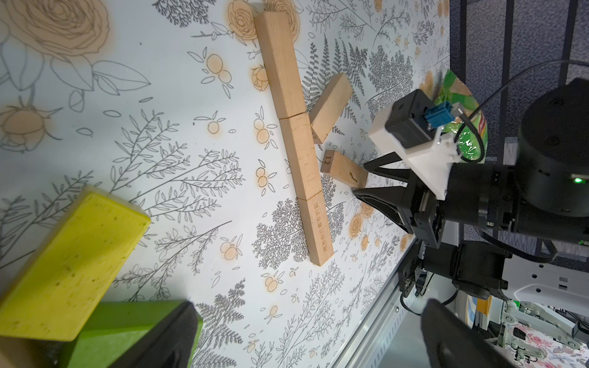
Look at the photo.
more distant of pixel (349, 124) / the yellow block near (67, 264): pixel (349, 124)
est. distance pixel (428, 173) to the yellow block near (67, 264) (inches): 9.4
shallower of pixel (324, 188) and pixel (448, 194): pixel (448, 194)
point-to-point distance pixel (448, 194)–pixel (513, 91) (inches): 19.9
measured distance pixel (324, 188) to pixel (349, 124) (inches): 3.2
point-to-point distance pixel (518, 179)–pixel (105, 163) (inches): 10.9
pixel (428, 173) vs pixel (513, 91) nearer: pixel (428, 173)
